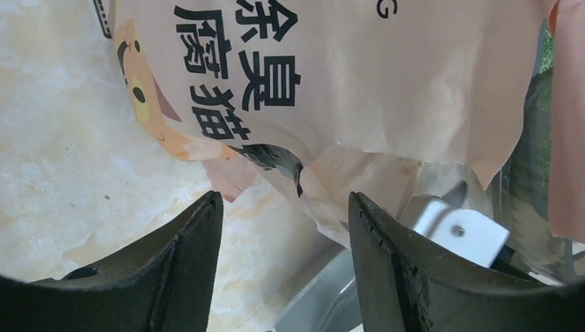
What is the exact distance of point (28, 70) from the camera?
0.276 meters

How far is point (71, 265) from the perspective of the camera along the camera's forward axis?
31.0 cm

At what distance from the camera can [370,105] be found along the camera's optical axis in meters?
0.132

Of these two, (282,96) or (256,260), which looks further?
(256,260)

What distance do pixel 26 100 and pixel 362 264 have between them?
0.931ft

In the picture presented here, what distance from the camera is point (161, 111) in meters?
0.183

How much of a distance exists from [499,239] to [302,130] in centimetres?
12.9

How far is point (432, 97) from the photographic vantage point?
0.124m

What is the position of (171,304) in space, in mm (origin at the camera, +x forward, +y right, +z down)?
(85, -27, 31)

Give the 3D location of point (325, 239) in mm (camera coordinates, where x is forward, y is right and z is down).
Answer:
(381, 32, 72)

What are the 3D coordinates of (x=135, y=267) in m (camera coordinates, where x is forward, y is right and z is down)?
(0.078, -0.033, 0.021)

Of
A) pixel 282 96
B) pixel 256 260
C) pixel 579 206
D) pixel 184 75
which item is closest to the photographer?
pixel 579 206

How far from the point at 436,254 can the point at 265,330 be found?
32.6 centimetres

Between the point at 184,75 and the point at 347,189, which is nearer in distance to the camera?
the point at 184,75

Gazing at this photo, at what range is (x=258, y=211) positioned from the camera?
35.4cm

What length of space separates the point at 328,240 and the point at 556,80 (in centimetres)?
30.7

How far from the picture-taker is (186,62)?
0.157 metres

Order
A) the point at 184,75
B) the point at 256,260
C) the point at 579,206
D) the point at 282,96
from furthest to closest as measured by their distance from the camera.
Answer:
the point at 256,260
the point at 184,75
the point at 282,96
the point at 579,206

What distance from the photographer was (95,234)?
1.024 feet

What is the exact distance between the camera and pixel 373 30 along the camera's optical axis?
0.398 ft

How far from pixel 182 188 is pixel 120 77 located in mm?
103

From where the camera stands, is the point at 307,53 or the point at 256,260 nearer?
the point at 307,53

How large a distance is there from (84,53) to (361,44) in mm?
249
